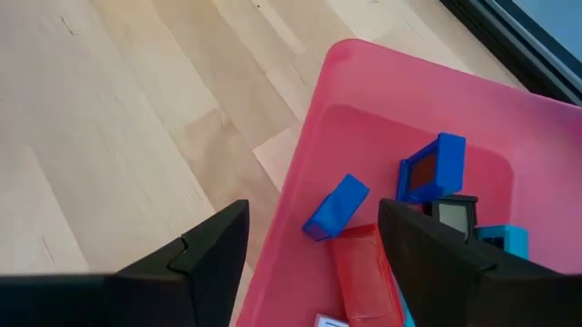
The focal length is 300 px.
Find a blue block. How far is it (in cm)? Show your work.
Location: (336, 206)
Edges: (323, 199), (349, 220)
Span in pixels = sqrt((349 - 323)^2 + (220 - 199)^2) = 33 px
Physical span ≈ 1.8 cm
Distance from the camera = focal length * physical span / span in pixels = 300 * 1.8 / 33 = 16.4 cm
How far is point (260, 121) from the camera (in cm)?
24.4
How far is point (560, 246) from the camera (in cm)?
22.6
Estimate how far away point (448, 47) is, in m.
0.276
